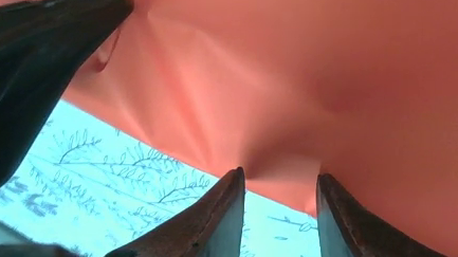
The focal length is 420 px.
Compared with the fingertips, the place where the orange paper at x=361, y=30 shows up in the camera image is higher.
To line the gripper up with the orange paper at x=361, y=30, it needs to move 2.3 cm to the right.
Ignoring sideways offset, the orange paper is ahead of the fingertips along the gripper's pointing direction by 1.5 cm.
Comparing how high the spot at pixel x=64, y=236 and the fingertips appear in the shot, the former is lower.
